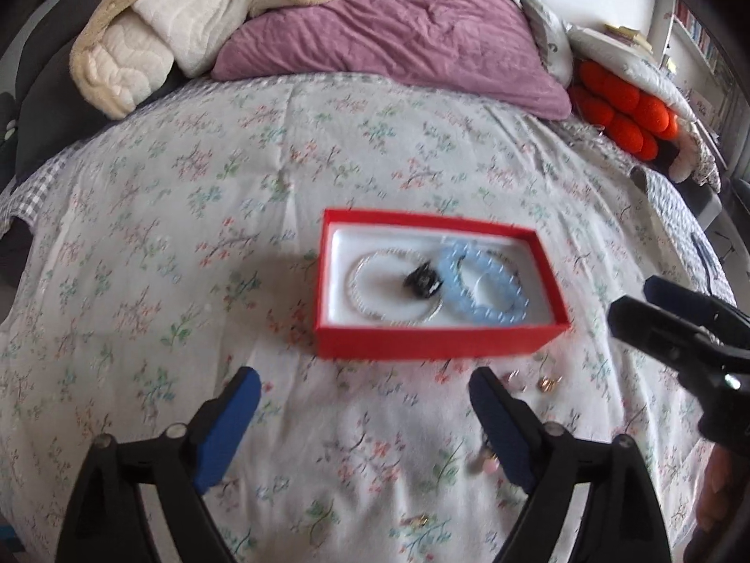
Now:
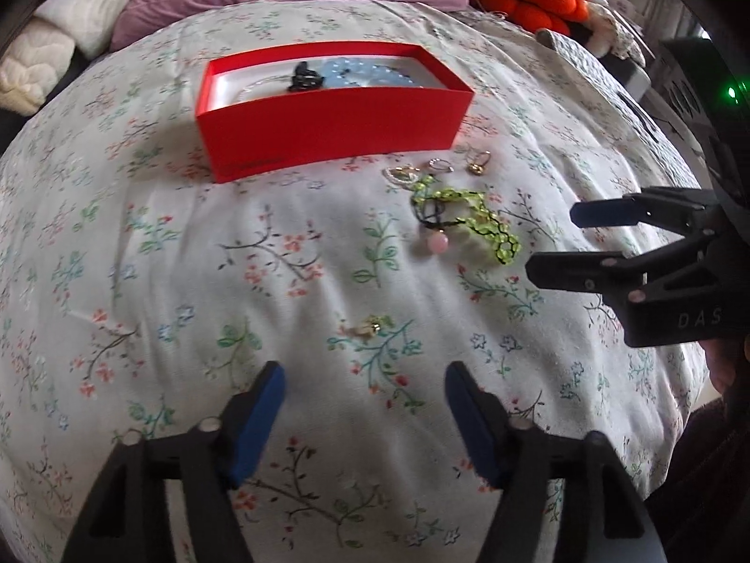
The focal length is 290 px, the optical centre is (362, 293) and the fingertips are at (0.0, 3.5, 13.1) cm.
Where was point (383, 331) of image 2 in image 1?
[428, 524]
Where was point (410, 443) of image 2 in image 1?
out of view
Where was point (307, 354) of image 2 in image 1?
[372, 534]
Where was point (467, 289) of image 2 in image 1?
[498, 497]
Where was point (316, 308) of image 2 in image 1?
[387, 505]
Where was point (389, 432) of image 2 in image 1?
out of view
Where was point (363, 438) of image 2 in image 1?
out of view
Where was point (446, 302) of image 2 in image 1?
[479, 507]
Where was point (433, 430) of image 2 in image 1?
out of view
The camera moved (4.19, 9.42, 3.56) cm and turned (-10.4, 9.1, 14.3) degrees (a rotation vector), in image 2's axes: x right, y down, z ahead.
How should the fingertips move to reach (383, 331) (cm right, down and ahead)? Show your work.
Match in image 1: (428, 524)
Lens distortion: too large to triangulate
Depth by eye ≈ 14.0 cm
Right of the camera = (x - centre x) * depth / focal length = (383 - 362) * 14.0 / 290 = 1.0 cm
Down from the camera = (y - centre y) * depth / focal length = (331 - 293) * 14.0 / 290 = 1.8 cm
From the fingertips = (right, down, depth) - fingertips = (1.0, 1.8, 14.0) - (0.0, 3.5, 13.1) = (1.0, -1.7, 0.9) cm
If I closed now, would that point be between the fingertips? maybe
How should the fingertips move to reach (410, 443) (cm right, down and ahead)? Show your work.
Match in image 1: out of view, so can't triangulate
Depth by eye ≈ 11.3 cm
Right of the camera ≈ 2.1 cm
Down from the camera ≈ 6.5 cm
From the fingertips = (right, down, depth) - fingertips = (2.1, 6.5, 11.3) - (0.0, 3.5, 13.1) = (2.1, 3.0, -1.8) cm
If I closed now, would that point be between the fingertips? no
